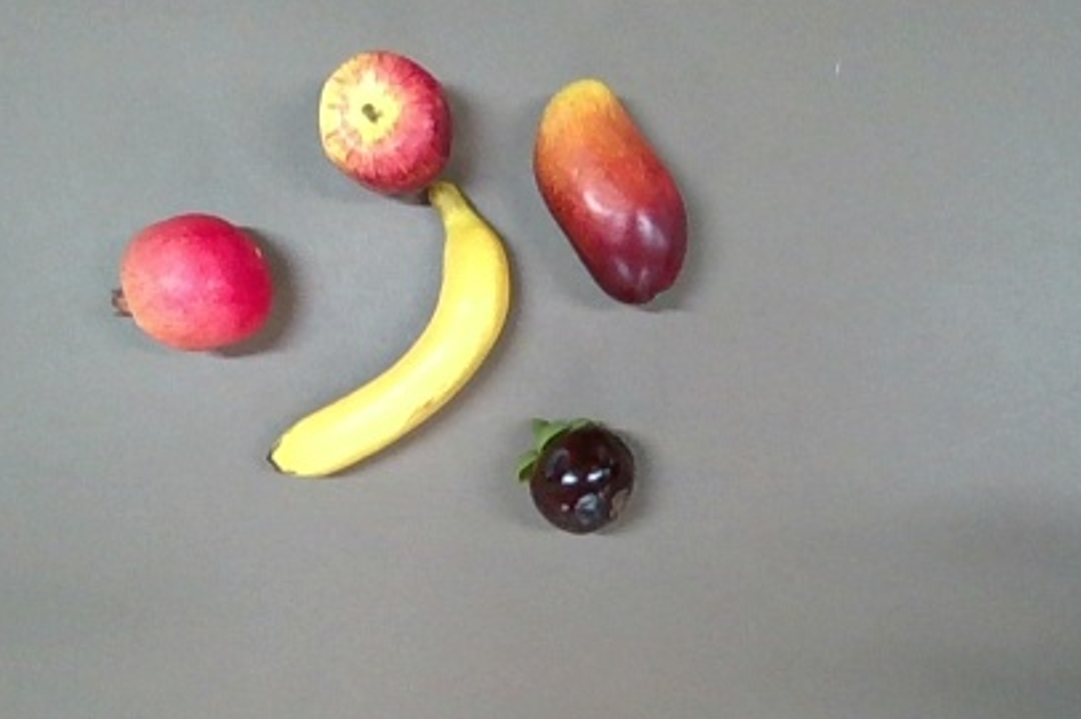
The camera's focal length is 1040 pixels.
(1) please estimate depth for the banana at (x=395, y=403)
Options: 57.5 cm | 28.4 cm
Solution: 57.5 cm
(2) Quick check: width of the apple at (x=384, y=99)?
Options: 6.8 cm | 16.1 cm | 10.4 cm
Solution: 6.8 cm
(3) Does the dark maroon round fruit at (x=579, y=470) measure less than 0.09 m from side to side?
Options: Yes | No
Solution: Yes
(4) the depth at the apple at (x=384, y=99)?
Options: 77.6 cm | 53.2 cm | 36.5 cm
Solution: 53.2 cm
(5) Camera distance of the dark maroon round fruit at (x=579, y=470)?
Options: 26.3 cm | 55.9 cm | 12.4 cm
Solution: 55.9 cm
